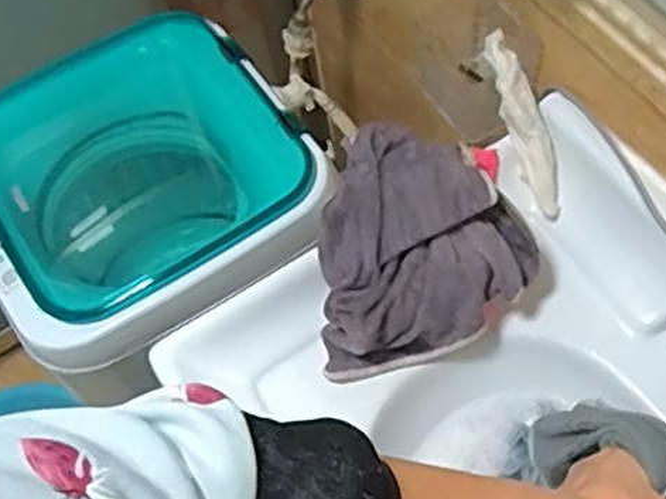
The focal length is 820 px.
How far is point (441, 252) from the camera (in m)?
0.689
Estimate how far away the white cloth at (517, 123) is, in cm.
81.5
